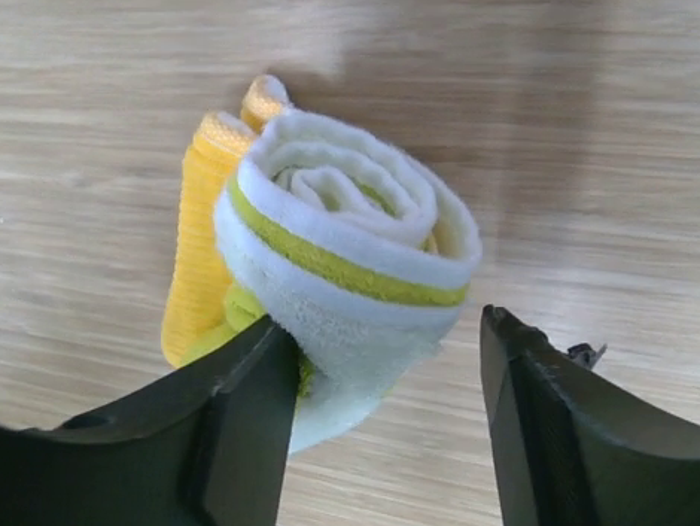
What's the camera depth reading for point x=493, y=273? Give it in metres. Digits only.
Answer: 0.163
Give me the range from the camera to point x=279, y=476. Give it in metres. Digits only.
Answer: 0.127
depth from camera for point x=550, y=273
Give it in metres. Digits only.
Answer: 0.156
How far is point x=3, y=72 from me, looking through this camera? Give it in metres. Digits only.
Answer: 0.182
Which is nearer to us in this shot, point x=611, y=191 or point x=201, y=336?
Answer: point x=611, y=191
